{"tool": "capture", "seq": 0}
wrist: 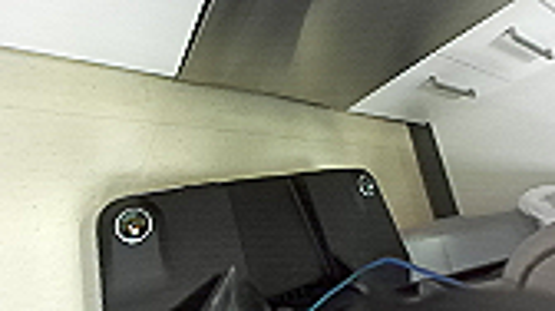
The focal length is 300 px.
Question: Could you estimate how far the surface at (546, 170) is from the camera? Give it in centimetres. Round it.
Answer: The depth is 100 centimetres.

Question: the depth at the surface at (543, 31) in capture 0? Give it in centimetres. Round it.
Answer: It's 85 centimetres away.

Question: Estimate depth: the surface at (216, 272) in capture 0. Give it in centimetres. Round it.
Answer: Roughly 50 centimetres.

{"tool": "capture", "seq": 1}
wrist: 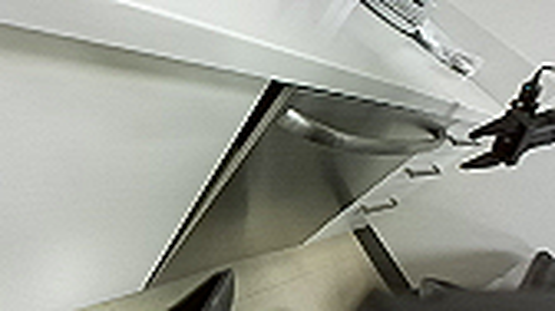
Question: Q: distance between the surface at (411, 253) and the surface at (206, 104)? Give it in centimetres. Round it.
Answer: roughly 134 centimetres

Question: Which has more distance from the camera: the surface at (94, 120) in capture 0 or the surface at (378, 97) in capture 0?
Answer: The surface at (378, 97) in capture 0 is further away.

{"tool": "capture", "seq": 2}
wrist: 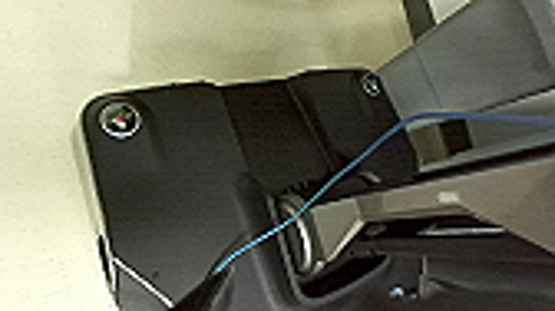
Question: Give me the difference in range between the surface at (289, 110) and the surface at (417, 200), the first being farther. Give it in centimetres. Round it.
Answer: About 35 centimetres further away.

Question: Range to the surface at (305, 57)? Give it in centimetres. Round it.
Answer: I'd say 102 centimetres.

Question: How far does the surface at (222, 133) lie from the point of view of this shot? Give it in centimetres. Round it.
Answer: About 50 centimetres.

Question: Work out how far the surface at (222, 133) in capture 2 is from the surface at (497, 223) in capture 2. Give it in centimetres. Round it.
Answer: Estimated: 39 centimetres.

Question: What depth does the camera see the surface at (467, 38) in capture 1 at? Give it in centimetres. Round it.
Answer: 114 centimetres or so.

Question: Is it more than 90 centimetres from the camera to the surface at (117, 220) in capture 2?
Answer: no

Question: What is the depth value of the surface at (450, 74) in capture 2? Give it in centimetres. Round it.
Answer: Its depth is about 69 centimetres.

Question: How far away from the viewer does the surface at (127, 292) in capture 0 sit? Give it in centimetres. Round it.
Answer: Roughly 44 centimetres from the viewpoint.

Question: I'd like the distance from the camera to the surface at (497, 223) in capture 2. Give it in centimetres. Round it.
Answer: The camera is 22 centimetres from the surface at (497, 223) in capture 2.

